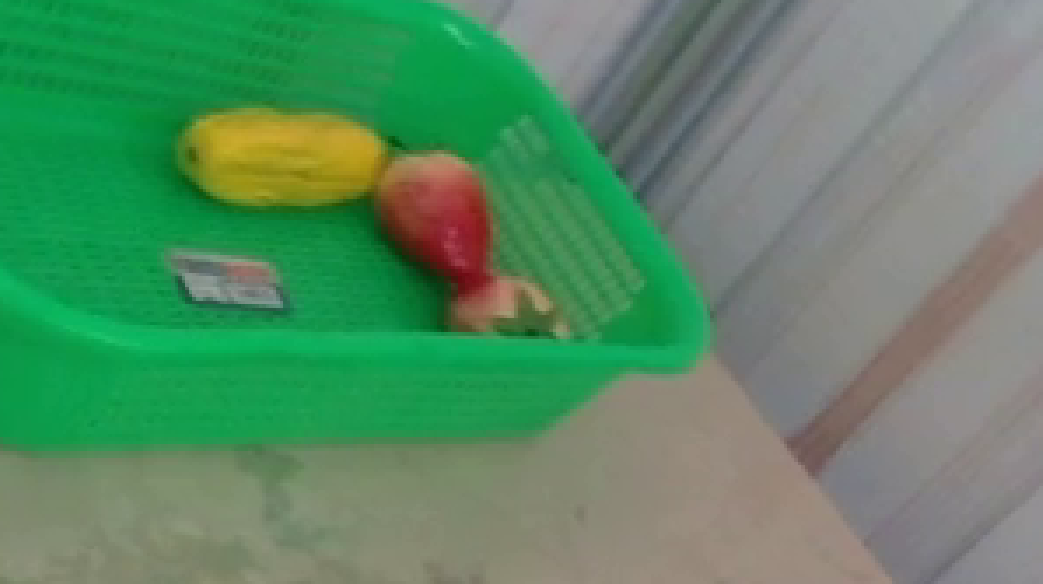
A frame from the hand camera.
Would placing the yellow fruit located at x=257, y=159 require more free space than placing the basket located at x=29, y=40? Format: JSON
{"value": "no"}
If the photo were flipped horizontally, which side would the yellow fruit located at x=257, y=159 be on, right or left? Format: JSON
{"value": "right"}
